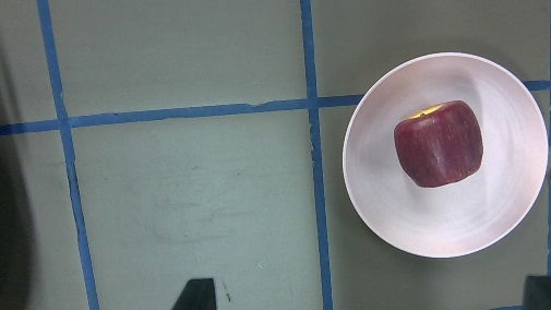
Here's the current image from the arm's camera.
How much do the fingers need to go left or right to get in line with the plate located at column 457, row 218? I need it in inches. 4.3 to the right
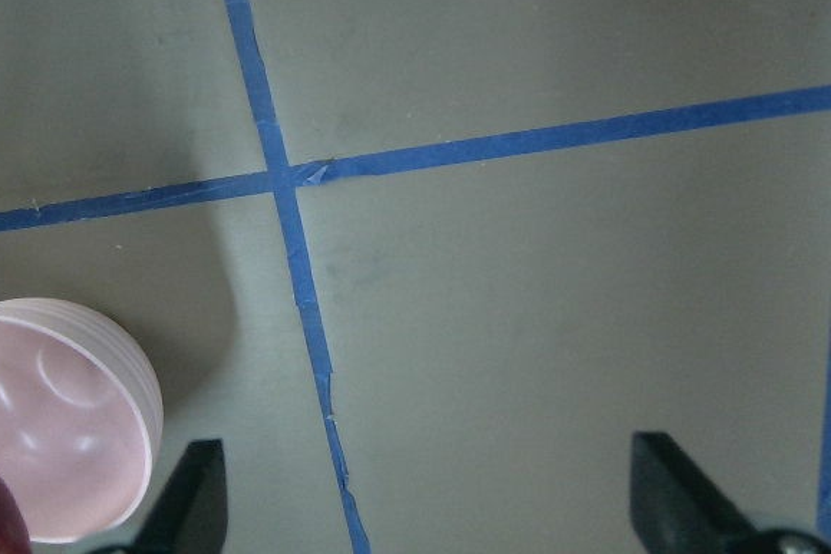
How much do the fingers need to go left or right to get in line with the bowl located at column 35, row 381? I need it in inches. 7.5 to the left
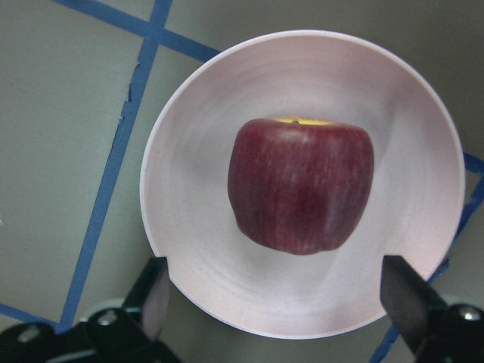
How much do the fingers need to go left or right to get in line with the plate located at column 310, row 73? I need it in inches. 0.9 to the right
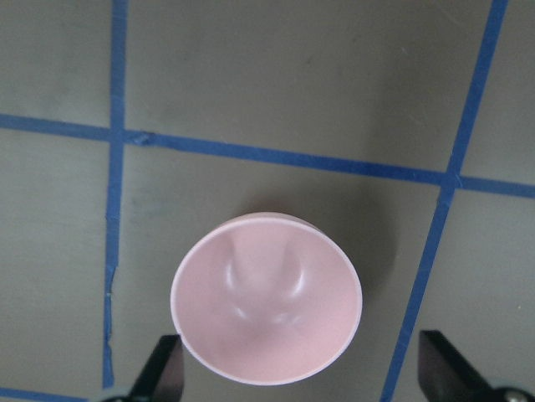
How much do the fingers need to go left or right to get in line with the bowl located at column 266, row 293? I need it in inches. 0.6 to the left
